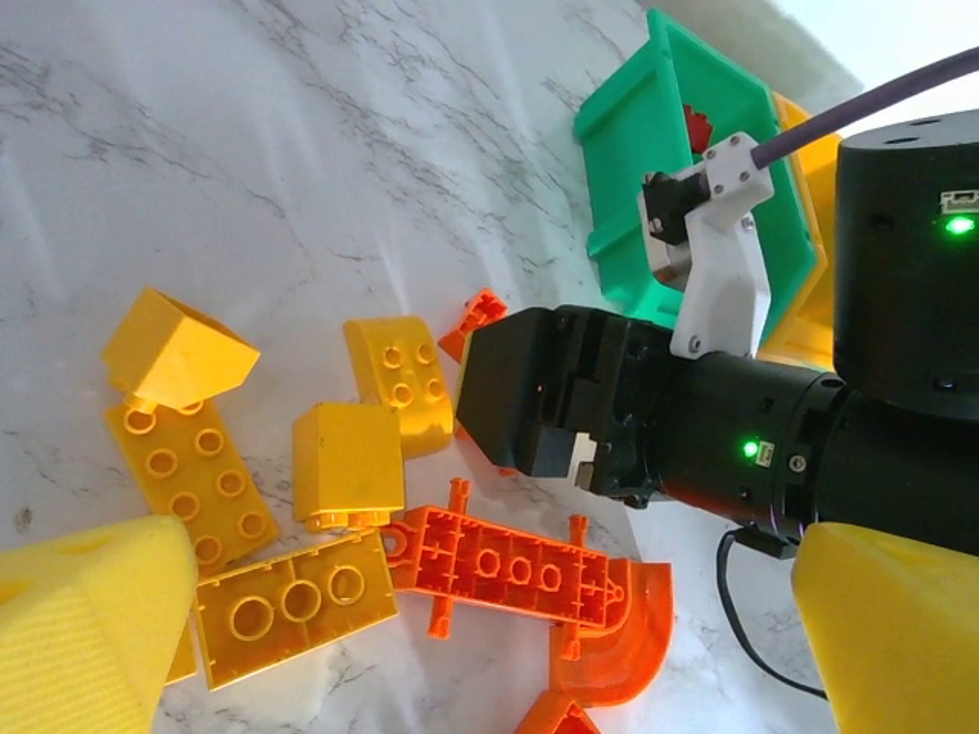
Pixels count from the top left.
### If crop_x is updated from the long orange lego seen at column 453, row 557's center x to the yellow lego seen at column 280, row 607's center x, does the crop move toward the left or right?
left

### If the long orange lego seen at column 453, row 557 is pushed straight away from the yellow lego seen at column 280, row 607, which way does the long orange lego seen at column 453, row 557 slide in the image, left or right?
right

